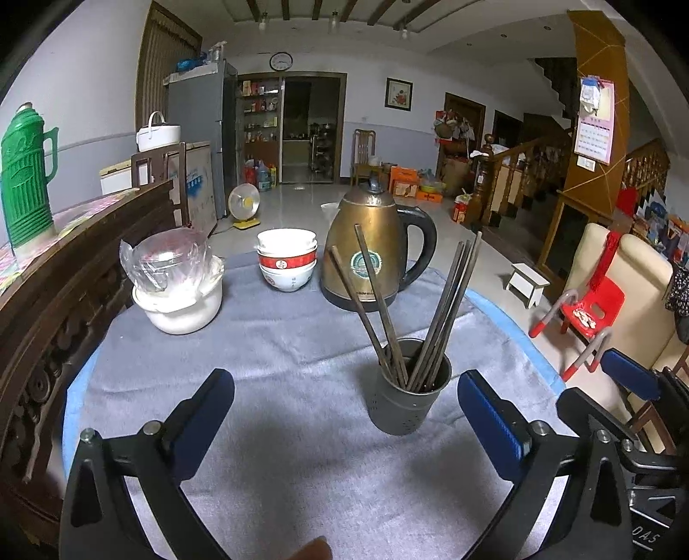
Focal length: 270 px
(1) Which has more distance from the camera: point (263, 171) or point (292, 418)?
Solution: Point (263, 171)
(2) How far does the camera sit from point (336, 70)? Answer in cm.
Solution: 317 cm
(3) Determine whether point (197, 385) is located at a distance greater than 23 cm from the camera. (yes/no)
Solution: Yes
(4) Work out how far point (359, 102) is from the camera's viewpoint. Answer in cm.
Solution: 358 cm
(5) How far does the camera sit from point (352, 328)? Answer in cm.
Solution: 46 cm
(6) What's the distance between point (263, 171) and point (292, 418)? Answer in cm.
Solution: 409 cm
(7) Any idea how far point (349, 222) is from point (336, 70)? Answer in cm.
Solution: 449 cm
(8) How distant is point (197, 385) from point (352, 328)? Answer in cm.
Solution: 28 cm
